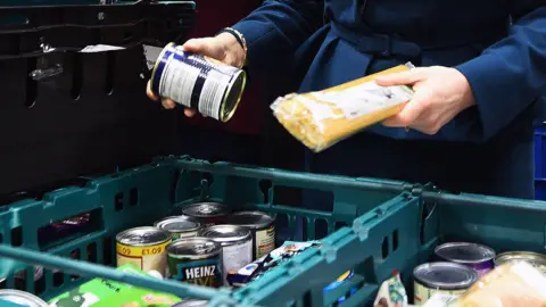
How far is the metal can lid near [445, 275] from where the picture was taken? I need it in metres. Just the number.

1.44

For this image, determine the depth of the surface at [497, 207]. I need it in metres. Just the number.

1.49

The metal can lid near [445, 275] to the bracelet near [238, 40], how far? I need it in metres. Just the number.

0.51

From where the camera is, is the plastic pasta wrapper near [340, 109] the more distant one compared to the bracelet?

No.

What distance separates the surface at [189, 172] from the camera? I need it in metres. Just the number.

1.76

